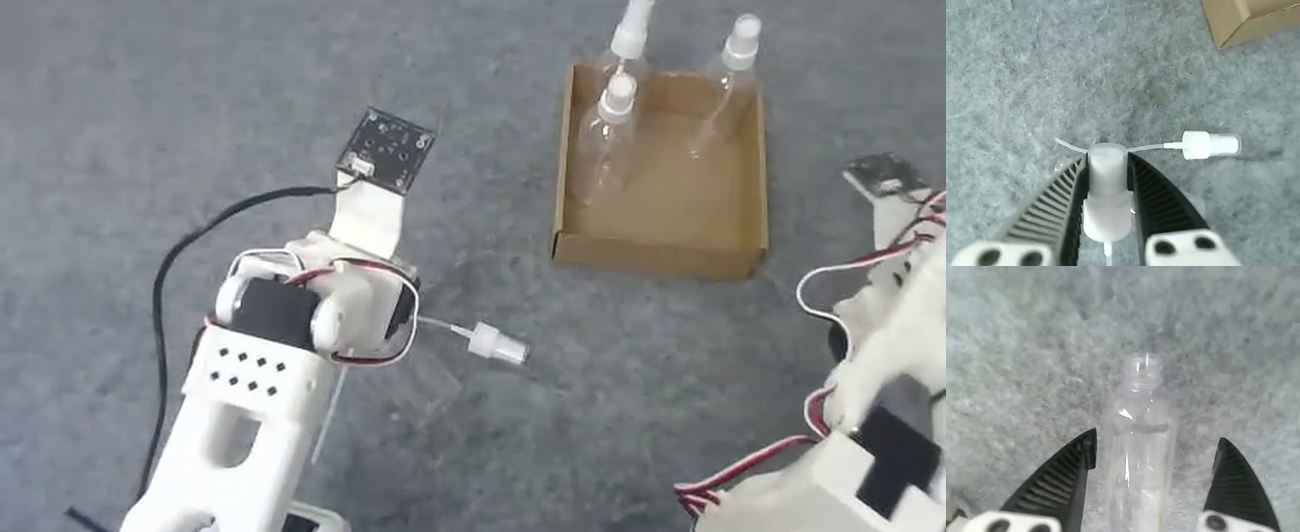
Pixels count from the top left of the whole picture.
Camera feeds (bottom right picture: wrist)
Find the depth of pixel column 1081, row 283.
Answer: 13.2 cm
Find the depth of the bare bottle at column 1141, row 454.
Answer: 16.4 cm
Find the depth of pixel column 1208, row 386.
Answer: 15.5 cm
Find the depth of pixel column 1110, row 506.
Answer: 19.9 cm
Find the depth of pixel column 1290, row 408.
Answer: 16.1 cm
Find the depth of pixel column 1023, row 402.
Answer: 16.3 cm
